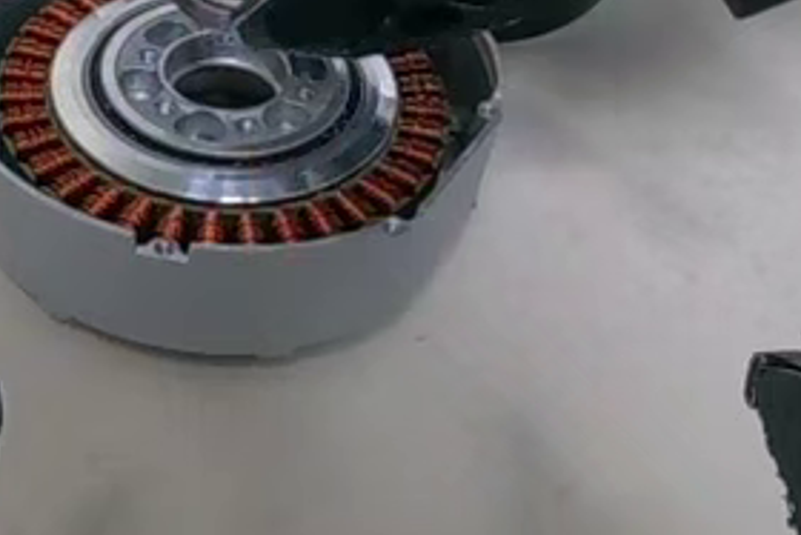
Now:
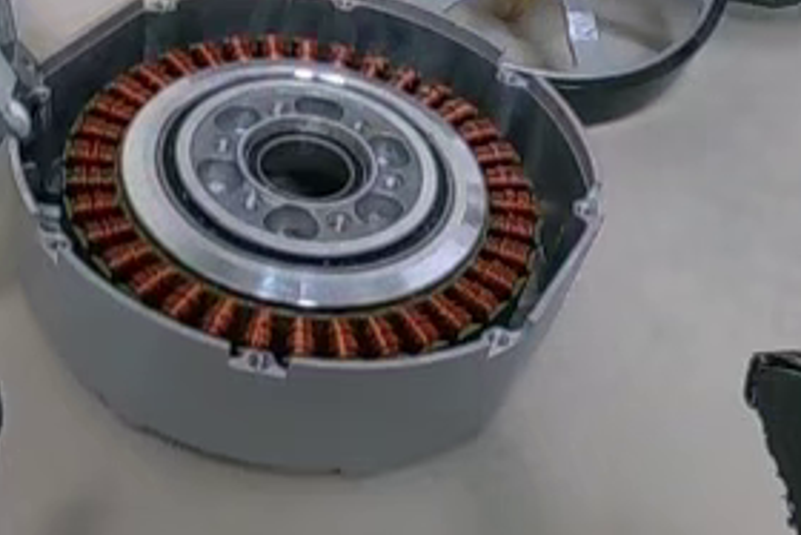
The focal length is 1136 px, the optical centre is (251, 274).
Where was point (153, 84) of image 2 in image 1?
[85, 6]
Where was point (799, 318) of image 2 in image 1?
[712, 216]
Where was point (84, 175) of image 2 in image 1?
[15, 91]
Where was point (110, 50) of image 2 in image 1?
out of view
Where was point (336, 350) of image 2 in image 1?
[243, 238]
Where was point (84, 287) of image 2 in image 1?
[9, 190]
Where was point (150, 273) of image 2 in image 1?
[72, 176]
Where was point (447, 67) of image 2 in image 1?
out of view
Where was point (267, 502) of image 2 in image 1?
[188, 387]
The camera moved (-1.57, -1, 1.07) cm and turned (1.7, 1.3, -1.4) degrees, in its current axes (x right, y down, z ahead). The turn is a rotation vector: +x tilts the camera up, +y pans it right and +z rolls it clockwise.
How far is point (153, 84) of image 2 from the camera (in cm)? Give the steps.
Same point in image 1: (85, 6)
Lens distortion: small
Corrected for the turn = (85, 6) rotated by (-1.7, -1.3, 1.4) degrees = (66, 36)
Parallax in x = 66 − 153 = -87 px
Pixels from centre = 66 − 251 = -185 px
Depth = (focal length × move right − pixels from centre × move ahead) / parallax = (1136 × (-1.57) − (-185) × 1.07) / (-87) = (-1783.52 − (-197.95)) / (-87) = -1585.57 / (-87) = 18.2 cm
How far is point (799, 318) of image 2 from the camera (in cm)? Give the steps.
Same point in image 1: (712, 216)
Lens distortion: small
Corrected for the turn = (712, 216) rotated by (-1.7, -1.3, 1.4) degrees = (683, 261)
Parallax in x = 683 − 799 = -116 px
Pixels from centre = 683 − 251 = 432 px
Depth = (focal length × move right − pixels from centre × move ahead) / parallax = (1136 × (-1.57) − 432 × 1.07) / (-116) = (-1783.52 − 462.24) / (-116) = -2245.76 / (-116) = 19.4 cm
